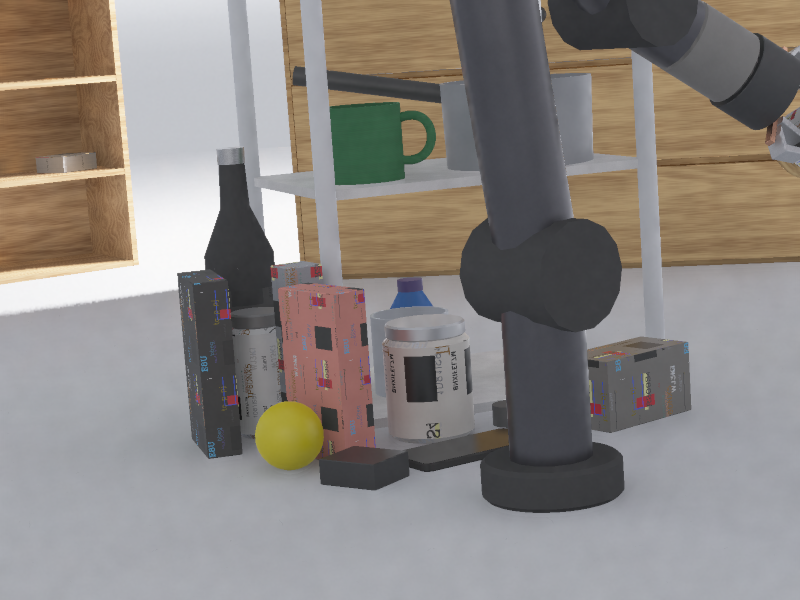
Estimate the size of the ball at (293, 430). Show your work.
True size ≈ 6.5 cm
Edges: (265, 459), (313, 411)
Size in the image = sqrt((313 - 265)^2 + (459 - 411)^2) = 68 px
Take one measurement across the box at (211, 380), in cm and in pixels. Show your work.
True size ≈ 19.4 cm
Edges: (201, 270), (218, 457)
Size in the image = sqrt((218 - 201)^2 + (457 - 270)^2) = 188 px
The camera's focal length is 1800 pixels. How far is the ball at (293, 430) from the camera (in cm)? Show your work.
Depth = focal length * true size / size in the image = 1800 * 6.5 / 68 = 172.1 cm
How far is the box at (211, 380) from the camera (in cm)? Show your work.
Depth = focal length * true size / size in the image = 1800 * 19.4 / 188 = 185.7 cm
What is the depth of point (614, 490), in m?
1.559
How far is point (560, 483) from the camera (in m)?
1.532
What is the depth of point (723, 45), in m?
1.696
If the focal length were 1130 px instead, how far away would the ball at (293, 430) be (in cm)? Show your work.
Depth = focal length * true size / size in the image = 1130 * 6.5 / 68 = 108.0 cm
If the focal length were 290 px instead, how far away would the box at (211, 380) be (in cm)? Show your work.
Depth = focal length * true size / size in the image = 290 * 19.4 / 188 = 29.9 cm
